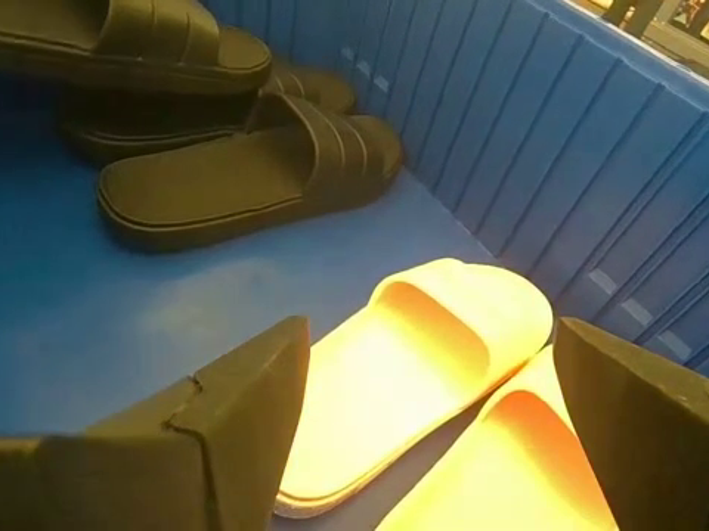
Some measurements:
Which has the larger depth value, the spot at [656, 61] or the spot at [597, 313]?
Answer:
the spot at [597, 313]
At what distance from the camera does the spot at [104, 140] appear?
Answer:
approx. 374 mm
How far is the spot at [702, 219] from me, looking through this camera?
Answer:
approx. 273 mm
